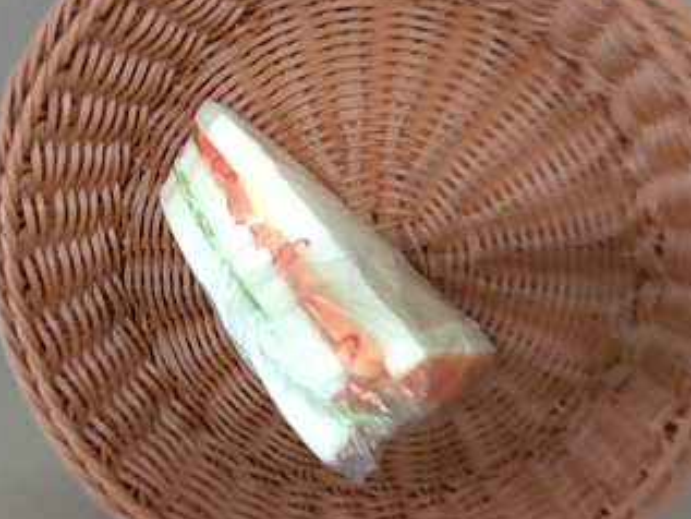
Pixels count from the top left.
Estimate the camera's range to pixel (611,360). Measure in cm.

Looks like 35.2 centimetres.

Looking at this photo, what's the depth of pixel (532,230) (cm)?

The camera is 34.8 centimetres from pixel (532,230).

Please compute the straight-line distance between pixel (282,121) and pixel (611,360). Measure in cm.

The distance is about 17.0 centimetres.

Tell me if pixel (151,20) is beyond 60 centimetres from the camera. (Y/N)

N

Report the depth value at pixel (502,483). Measure in cm.

It's about 36.6 centimetres away.

What's the camera's distance to pixel (282,121) (cm)?

About 35.1 centimetres.

How far is pixel (123,44) from where the picture was taken (cm)?

I'd say 33.0 centimetres.

Tell me the distance from the viewpoint to pixel (465,483). Measure in cm.

37.3 centimetres.

